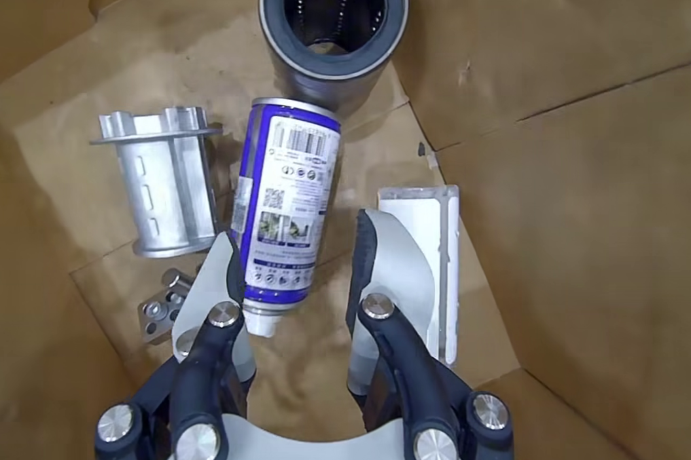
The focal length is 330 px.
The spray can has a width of 41mm.
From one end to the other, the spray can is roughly 106mm.
